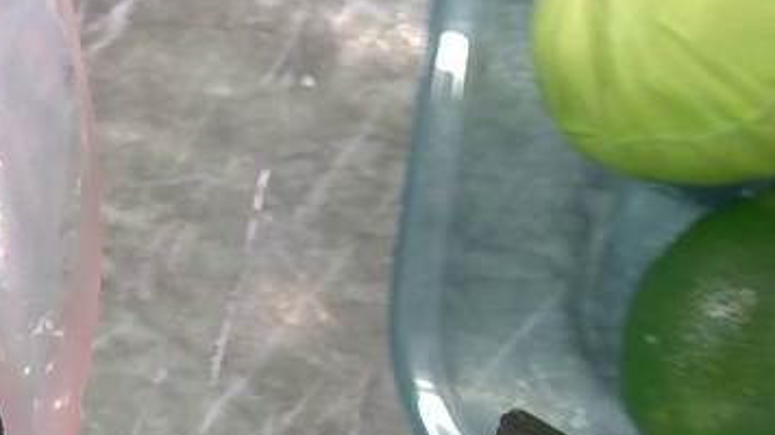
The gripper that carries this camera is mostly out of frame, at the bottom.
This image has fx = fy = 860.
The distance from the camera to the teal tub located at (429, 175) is 10.1 inches.
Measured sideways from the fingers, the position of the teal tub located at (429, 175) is 2.0 inches right.
